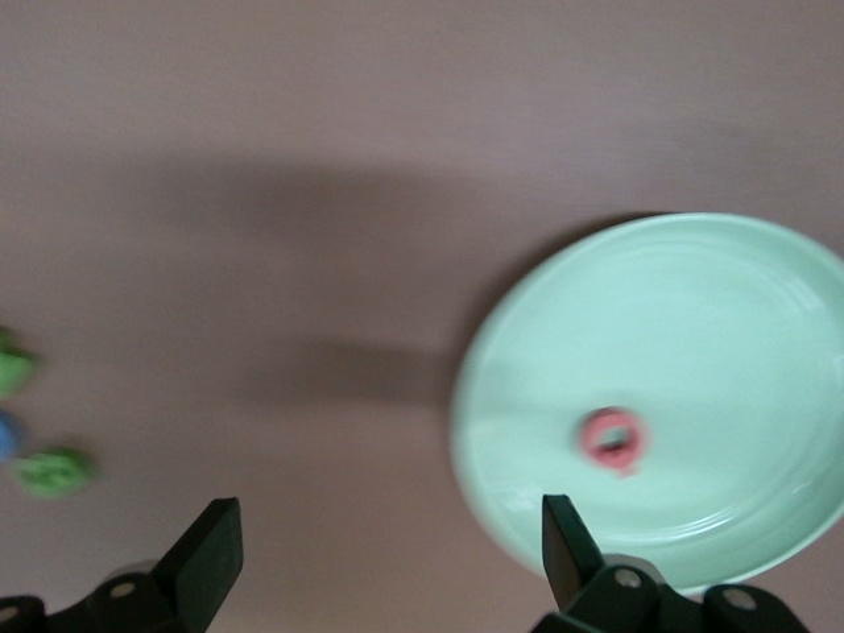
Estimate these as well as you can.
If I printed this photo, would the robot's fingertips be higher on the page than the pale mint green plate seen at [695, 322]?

No.

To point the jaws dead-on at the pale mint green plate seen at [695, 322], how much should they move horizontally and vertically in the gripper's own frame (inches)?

Shift 5.5 in to the right and 1.9 in up.

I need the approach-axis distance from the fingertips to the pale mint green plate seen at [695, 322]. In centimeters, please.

Approximately 8.1 cm.

